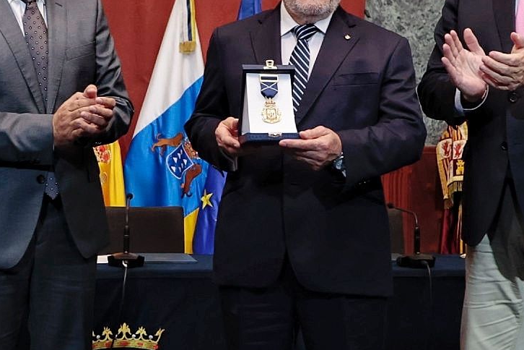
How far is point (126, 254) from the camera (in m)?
3.451
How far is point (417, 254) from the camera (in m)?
3.500
